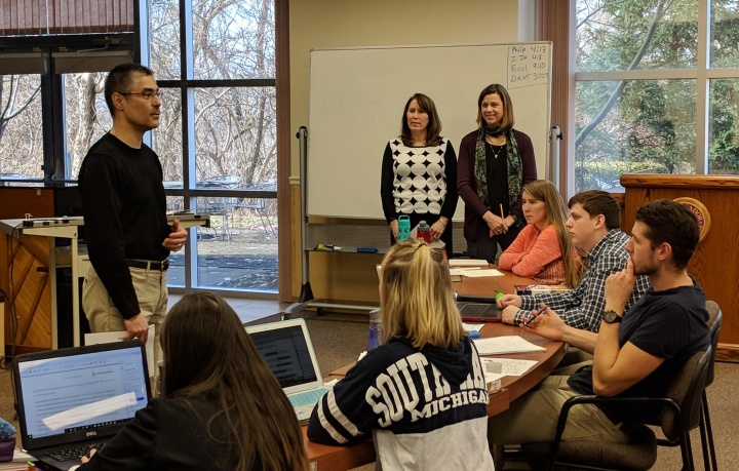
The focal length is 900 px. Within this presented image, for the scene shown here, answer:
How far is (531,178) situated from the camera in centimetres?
541

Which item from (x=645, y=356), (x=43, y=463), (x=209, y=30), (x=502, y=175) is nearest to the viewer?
(x=43, y=463)

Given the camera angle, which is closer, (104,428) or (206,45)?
(104,428)

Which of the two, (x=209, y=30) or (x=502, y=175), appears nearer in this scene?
(x=502, y=175)

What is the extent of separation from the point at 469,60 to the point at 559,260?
261cm

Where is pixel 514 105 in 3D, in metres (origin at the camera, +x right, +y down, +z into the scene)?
(1.03, -0.92, 6.37)

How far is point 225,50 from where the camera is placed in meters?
8.00

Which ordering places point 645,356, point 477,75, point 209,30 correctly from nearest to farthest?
1. point 645,356
2. point 477,75
3. point 209,30

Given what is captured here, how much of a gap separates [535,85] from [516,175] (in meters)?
1.18

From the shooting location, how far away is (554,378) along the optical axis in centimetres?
325

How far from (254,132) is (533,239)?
154 inches

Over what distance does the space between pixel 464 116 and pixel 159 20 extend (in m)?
3.22

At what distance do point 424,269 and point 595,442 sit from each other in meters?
1.02

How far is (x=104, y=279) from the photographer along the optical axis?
3.00 m

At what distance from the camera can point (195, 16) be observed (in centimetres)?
806

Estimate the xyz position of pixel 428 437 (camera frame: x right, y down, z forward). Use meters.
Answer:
(0.14, 0.48, 2.15)

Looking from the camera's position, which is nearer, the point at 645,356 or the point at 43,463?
the point at 43,463

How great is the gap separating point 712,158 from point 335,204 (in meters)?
2.93

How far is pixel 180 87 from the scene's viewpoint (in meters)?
8.14

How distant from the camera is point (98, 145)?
306 cm

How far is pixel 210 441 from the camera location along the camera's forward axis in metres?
1.69

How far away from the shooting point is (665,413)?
271 cm

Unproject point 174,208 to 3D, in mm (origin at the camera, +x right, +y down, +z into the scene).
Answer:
(-1811, -249, 8375)
